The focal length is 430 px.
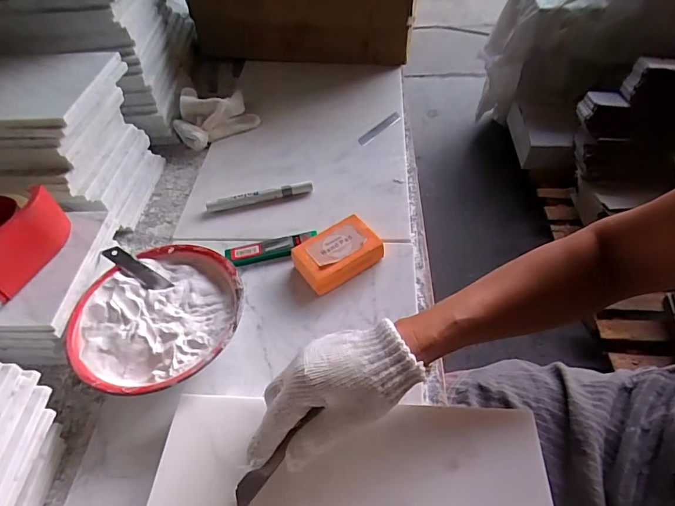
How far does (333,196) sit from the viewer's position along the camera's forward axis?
0.585 m

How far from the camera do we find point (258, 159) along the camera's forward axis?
2.122ft

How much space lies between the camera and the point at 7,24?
0.588 m

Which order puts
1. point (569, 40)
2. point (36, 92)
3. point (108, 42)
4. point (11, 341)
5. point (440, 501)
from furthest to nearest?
point (569, 40), point (108, 42), point (36, 92), point (11, 341), point (440, 501)

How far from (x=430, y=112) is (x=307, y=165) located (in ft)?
4.469

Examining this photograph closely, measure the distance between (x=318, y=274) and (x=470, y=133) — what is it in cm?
151.9

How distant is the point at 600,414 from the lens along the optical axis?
1.399 feet

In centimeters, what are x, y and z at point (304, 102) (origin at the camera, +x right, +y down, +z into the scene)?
(-5.5, -25.4, 73.0)

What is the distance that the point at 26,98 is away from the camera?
46.8cm

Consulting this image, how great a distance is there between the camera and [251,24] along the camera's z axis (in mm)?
809

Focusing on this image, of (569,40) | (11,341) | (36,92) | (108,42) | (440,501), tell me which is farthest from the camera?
(569,40)

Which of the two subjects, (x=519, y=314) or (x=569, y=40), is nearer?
(x=519, y=314)

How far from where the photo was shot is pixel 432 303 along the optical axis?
0.493 metres

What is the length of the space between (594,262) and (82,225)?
0.516 metres

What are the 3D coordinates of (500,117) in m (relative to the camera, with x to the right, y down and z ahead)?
(0.637, -0.533, 1.694)

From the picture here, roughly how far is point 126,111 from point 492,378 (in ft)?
2.107

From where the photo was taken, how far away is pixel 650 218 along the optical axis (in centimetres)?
34.0

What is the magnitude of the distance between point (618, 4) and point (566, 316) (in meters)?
1.509

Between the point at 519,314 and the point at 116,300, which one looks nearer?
the point at 519,314

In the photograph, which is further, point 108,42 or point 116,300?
point 108,42

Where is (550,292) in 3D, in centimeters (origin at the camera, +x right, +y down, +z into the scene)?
(17.3, 3.2, 35.2)

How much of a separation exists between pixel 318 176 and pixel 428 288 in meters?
0.222

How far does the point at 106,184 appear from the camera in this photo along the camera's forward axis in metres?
0.558
